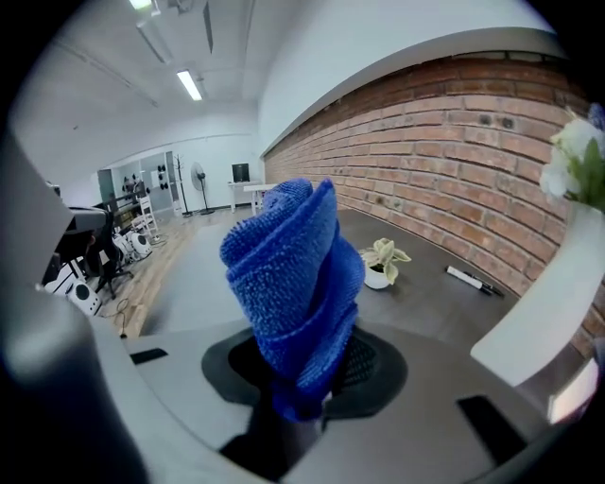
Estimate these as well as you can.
depth of the spot at (423, 261) Answer: approx. 32.3 centimetres
Estimate depth: the spot at (414, 312). Answer: approx. 19.4 centimetres
depth of the spot at (394, 337) Answer: approx. 16.2 centimetres
Give me the depth of the spot at (224, 284). Answer: approx. 25.4 centimetres
Compute the depth of the spot at (423, 144) in camera coordinates. Answer: approx. 36.0 centimetres
